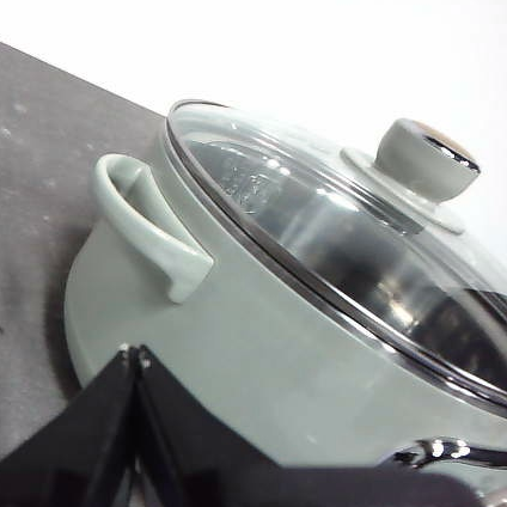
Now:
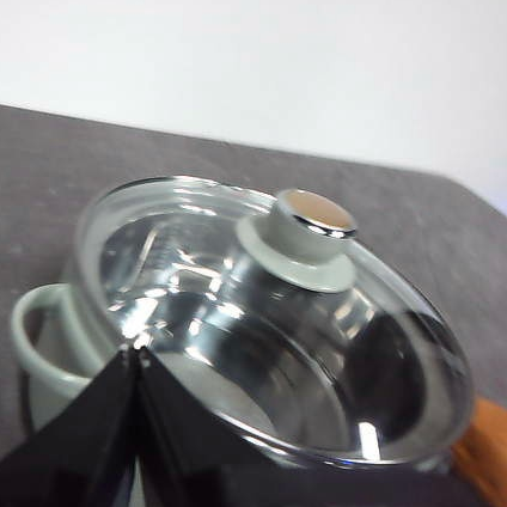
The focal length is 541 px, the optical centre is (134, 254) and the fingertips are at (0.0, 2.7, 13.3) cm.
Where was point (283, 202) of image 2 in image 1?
[408, 122]
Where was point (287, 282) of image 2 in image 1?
[395, 210]
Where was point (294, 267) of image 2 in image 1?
[407, 195]
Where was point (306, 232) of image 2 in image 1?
[433, 152]
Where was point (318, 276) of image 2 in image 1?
[433, 209]
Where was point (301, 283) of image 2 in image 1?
[415, 211]
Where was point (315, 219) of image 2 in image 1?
[444, 142]
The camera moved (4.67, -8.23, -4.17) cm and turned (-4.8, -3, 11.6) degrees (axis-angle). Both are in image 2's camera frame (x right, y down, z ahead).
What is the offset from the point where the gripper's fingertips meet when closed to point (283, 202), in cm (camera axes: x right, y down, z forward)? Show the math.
Same point in image 1: (408, 122)
Lens distortion: small
Without the rotation = (408, 122) rotated by (4.8, 3, -11.6) degrees = (414, 10)
Parallax in y = 10 - 202 = -192 px
Pixels from centre = 10 - 254 = -244 px
Depth = (focal length * move down - pixels from centre * move ahead) / parallax = (541 * (-8.23) - (-244) * (-4.17)) / (-192) = (-4452.43 - 1017.48) / (-192) = -5469.91 / (-192) = 28.5 cm
Right of the camera = (x - centre x) * depth / focal length = (283 - 134) * 28.5 / 541 = 7.8 cm
Down from the camera = (y - centre y) * depth / focal length = (202 - 254) * 28.5 / 541 = -2.7 cm
From the fingertips = (right, down, depth) - fingertips = (7.8, -2.7, 28.5) - (0.0, 2.7, 13.3) = (7.8, -5.4, 15.2) cm
Between the fingers? no
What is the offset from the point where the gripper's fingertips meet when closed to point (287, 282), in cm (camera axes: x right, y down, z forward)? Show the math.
Same point in image 1: (395, 210)
Lens distortion: small
Without the rotation = (395, 210) rotated by (4.8, 3, -11.6) degrees = (415, 105)
Parallax in y = 105 - 282 = -177 px
Pixels from centre = 105 - 254 = -149 px
Depth = (focal length * move down - pixels from centre * move ahead) / parallax = (541 * (-8.23) - (-149) * (-4.17)) / (-177) = (-4452.43 - 621.33) / (-177) = -5073.76 / (-177) = 28.7 cm
Right of the camera = (x - centre x) * depth / focal length = (287 - 134) * 28.7 / 541 = 8.1 cm
Down from the camera = (y - centre y) * depth / focal length = (282 - 254) * 28.7 / 541 = 1.5 cm
From the fingertips = (right, down, depth) - fingertips = (8.1, 1.5, 28.7) - (0.0, 2.7, 13.3) = (8.1, -1.2, 15.4) cm
Between the fingers? no
